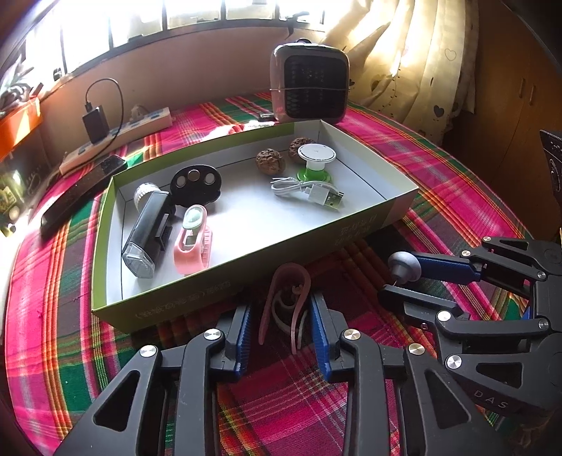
What's the range from the camera to point (236, 416), in centimeters? Answer in JSON.

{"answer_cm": 8.2}

How much distance lies between point (207, 110) and point (236, 416), point to point, in centimeters? Answer in JSON.

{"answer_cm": 47.7}

From the camera, how far is point (207, 110), in centimeters? Answer in JSON.

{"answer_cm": 37.3}

What's the extra depth of point (125, 156) beyond point (128, 270), in centimeters? Answer in JSON.

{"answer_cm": 12.7}

What's the spatial distance between point (358, 150) and point (128, 270), in centimeters? Answer in JSON.

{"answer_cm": 23.2}

how far away is point (439, 356) from the camera in this shot
[centimeters] Answer in JSON.

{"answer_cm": 6.7}

Is distance camera to point (358, 150) smaller than 9 cm? Answer in JSON.

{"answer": false}

